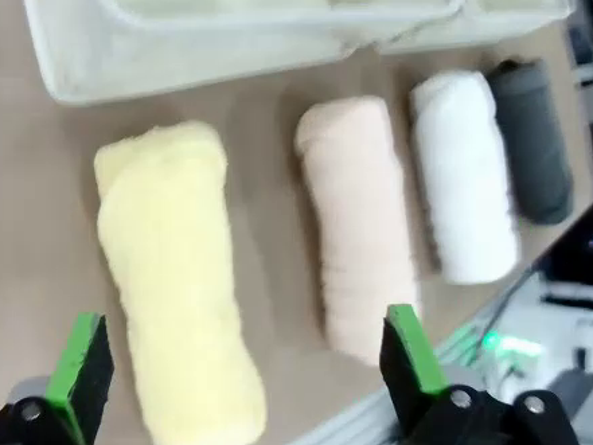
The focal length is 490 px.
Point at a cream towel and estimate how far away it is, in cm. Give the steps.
Location: (354, 178)
Endpoints: (322, 238), (407, 224)
Apparent size = sqrt((407 - 322)**2 + (238 - 224)**2) = 86 px
Physical size ~ 6.8 cm
Distance from the camera = focal length * physical size / apparent size = 490 * 6.8 / 86 = 38.7 cm
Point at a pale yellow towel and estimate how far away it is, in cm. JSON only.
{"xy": [163, 214], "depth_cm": 27.2}
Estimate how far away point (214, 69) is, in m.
0.35
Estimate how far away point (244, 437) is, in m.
0.29
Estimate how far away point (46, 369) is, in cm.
29.2
